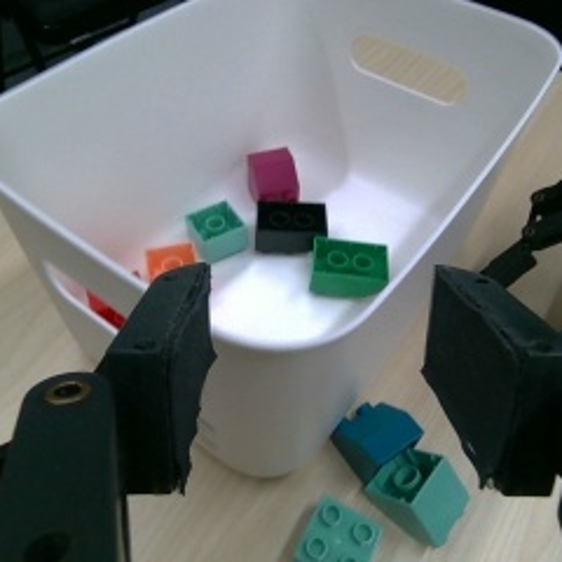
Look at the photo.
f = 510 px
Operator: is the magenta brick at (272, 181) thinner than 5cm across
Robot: Yes.
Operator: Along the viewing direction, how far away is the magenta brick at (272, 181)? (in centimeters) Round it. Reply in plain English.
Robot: That's 37cm.
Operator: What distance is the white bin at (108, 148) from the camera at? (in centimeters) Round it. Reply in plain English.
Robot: 27cm from the camera.
